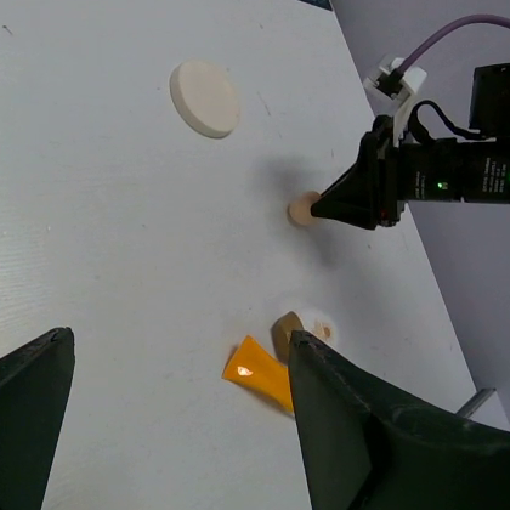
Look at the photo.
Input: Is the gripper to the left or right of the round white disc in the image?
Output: left
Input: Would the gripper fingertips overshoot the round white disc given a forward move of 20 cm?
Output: nope
